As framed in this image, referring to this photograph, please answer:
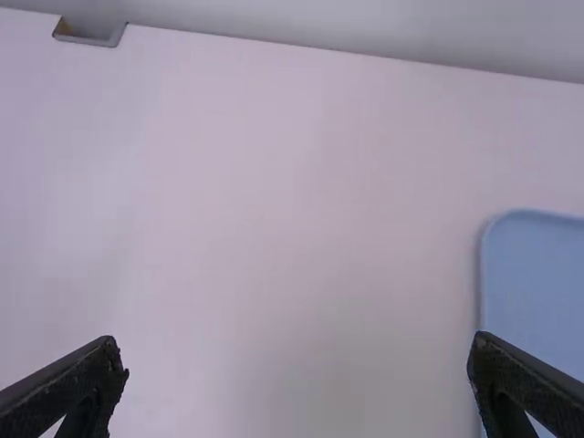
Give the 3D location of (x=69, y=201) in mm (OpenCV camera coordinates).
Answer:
(-170, -17, 270)

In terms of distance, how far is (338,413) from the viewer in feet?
0.719

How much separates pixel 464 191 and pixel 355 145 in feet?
0.301

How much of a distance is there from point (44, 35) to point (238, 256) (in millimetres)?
288

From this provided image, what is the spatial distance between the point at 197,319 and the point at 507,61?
1.154 feet

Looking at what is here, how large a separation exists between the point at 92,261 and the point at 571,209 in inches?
14.04

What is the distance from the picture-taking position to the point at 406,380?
0.226 metres

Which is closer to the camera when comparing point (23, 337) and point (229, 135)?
point (23, 337)

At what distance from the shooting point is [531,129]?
29.6 centimetres

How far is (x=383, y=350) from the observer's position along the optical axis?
233 millimetres

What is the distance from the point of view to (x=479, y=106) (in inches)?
11.97

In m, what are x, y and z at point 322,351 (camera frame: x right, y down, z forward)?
(0.019, 0.084, 0.232)

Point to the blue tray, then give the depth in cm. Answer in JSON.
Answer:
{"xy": [538, 284], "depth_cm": 24.6}

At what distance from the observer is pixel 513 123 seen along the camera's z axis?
0.977 feet

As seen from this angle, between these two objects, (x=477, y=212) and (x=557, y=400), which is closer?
(x=557, y=400)

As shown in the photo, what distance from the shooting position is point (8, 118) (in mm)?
296

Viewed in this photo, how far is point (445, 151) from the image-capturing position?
0.288 meters

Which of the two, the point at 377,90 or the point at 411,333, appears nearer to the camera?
the point at 411,333
